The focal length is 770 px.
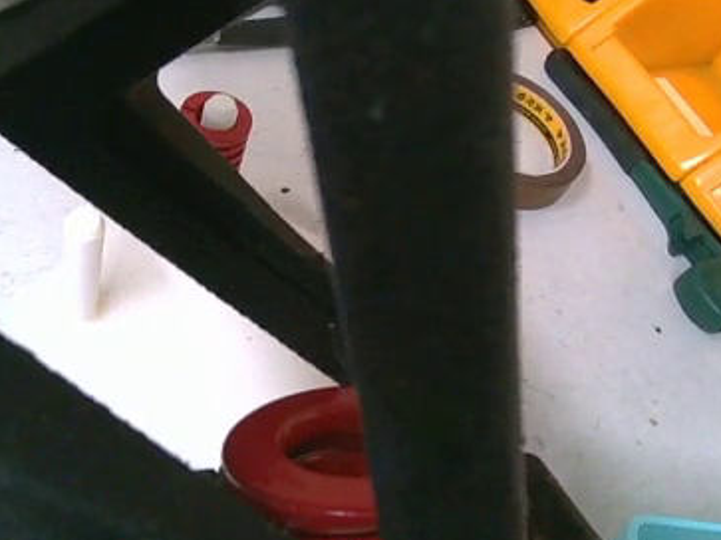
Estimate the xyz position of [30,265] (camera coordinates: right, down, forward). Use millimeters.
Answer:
(-136, -2, 314)

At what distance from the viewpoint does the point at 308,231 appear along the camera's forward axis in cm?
37.5

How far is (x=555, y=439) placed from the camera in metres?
0.355

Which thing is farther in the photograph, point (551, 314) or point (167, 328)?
point (551, 314)

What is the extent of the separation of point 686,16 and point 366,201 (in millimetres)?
548

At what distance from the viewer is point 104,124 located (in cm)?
10.3

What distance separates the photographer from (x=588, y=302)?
41.1 centimetres

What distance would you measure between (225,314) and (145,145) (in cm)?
22.2

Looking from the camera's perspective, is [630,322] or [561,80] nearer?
[630,322]

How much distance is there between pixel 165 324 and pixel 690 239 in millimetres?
300

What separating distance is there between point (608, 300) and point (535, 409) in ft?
0.298

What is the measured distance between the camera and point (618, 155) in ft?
1.592

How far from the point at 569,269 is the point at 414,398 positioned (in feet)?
1.268

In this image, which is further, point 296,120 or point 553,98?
point 553,98

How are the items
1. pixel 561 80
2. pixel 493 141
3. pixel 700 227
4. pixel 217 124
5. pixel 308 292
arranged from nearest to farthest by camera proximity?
pixel 493 141, pixel 308 292, pixel 217 124, pixel 700 227, pixel 561 80

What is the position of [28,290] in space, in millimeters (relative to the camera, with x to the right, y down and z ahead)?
(-132, 8, 303)

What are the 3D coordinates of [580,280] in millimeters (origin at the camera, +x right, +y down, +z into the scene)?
(119, 5, 419)

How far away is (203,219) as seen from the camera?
113 mm

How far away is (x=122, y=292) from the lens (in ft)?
1.023

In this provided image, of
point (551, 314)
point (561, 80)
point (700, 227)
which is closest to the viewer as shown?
point (551, 314)

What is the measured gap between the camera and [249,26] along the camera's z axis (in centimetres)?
42.7

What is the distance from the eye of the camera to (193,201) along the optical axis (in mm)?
112

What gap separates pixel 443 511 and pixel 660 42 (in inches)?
21.34
